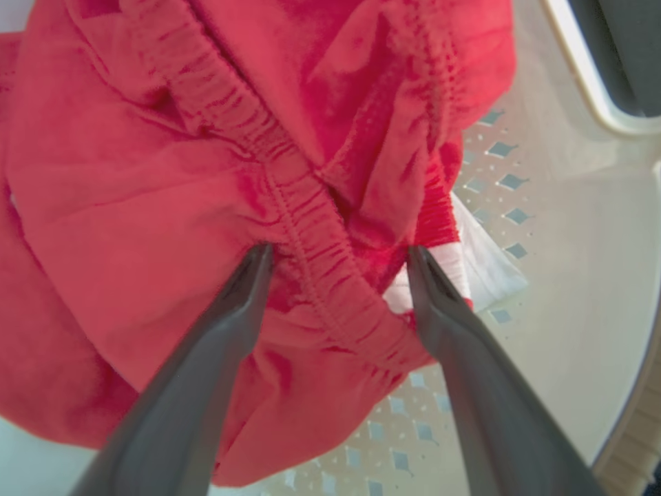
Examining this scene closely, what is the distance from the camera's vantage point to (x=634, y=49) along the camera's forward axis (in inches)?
2.99

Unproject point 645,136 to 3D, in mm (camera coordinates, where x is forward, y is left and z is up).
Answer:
(84, -82, 29)

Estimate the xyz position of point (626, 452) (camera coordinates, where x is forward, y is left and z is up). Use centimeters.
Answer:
(8.6, -7.8, -5.4)

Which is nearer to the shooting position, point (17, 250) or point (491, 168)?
point (17, 250)

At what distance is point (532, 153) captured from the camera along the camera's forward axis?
108mm

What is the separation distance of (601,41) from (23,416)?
186mm

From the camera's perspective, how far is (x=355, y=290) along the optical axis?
94 mm

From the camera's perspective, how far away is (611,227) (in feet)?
0.325

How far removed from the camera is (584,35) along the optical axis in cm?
8.0

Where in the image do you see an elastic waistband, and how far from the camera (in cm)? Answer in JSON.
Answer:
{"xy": [302, 227], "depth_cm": 9.2}

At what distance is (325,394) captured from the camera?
10.6 centimetres

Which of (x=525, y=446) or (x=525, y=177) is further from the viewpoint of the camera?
(x=525, y=177)

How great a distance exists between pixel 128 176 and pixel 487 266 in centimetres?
12.7

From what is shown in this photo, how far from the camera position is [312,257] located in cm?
9.3

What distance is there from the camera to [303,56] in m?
0.077

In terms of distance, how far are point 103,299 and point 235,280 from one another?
0.137ft

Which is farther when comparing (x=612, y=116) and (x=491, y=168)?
(x=491, y=168)

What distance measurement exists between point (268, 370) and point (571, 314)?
100mm
